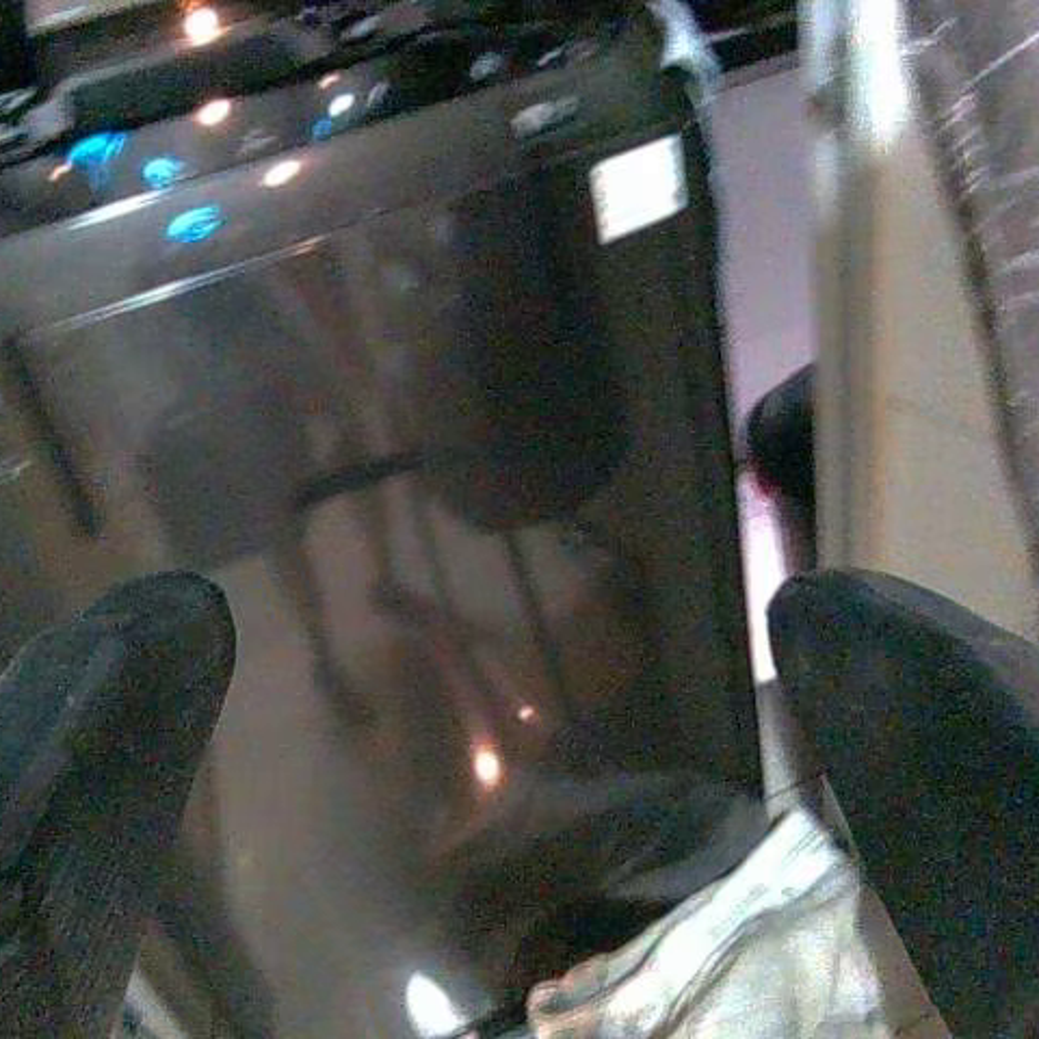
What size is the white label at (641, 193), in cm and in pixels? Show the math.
Physical size ≈ 5.0 cm
Endpoints: (625, 152), (653, 224)
Size in the image = √((653 − 625)² + (224 − 152)²) = 77 px
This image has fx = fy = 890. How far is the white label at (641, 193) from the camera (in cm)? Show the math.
Distance = focal length × physical size / size in the image = 890 × 5.0 / 77 = 57.8 cm
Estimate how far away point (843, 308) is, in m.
0.573
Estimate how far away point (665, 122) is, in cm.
56.1
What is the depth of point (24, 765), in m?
0.065
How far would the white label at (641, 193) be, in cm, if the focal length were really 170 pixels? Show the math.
Distance = focal length × physical size / size in the image = 170 × 5.0 / 77 = 11.0 cm
